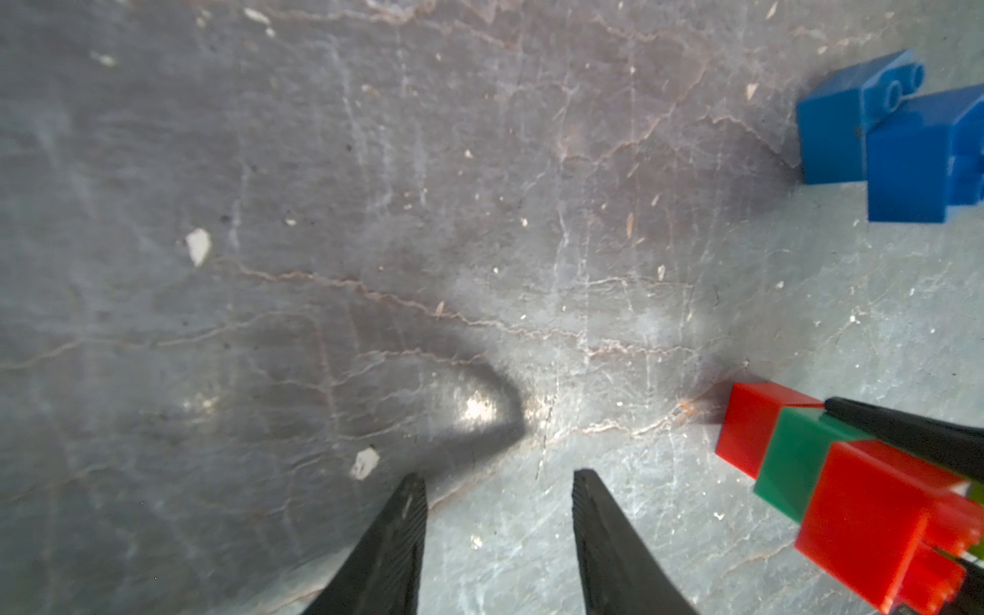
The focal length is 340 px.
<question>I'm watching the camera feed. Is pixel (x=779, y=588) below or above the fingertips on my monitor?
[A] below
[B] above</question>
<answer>A</answer>
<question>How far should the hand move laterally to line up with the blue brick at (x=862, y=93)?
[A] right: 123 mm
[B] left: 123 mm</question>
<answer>A</answer>
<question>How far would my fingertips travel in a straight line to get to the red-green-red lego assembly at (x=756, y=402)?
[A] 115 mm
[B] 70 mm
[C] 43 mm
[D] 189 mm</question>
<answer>A</answer>
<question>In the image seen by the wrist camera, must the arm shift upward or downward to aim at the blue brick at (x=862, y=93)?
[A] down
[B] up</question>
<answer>B</answer>
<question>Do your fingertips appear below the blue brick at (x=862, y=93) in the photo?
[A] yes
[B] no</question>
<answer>A</answer>
